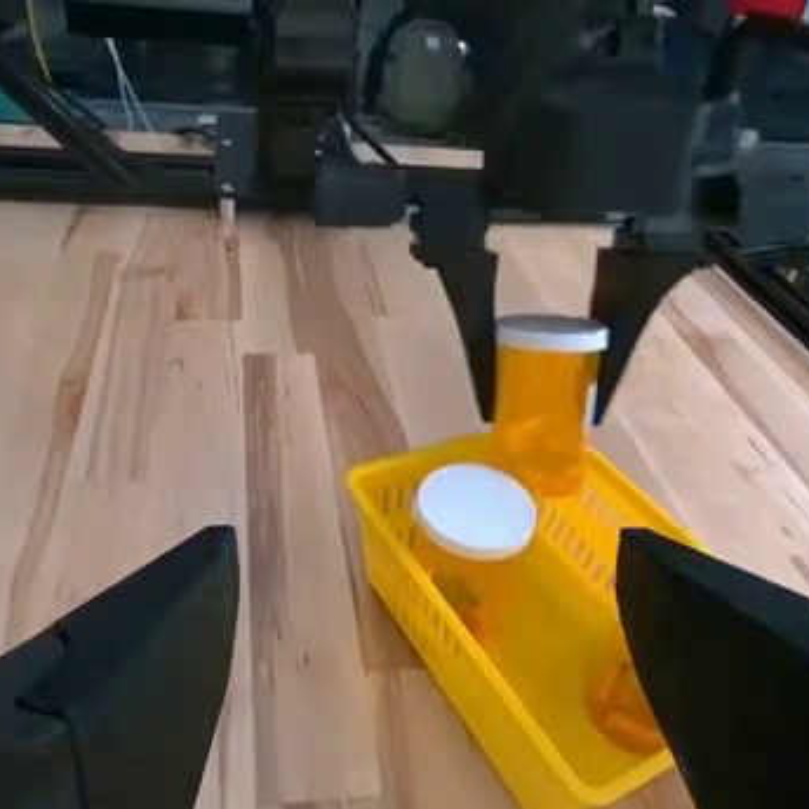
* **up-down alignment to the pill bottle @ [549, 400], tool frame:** 3.8cm down.
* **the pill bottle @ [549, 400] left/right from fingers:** 5.9cm to the right.
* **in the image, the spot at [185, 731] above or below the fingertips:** Below.
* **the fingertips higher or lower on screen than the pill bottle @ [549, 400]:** Lower.
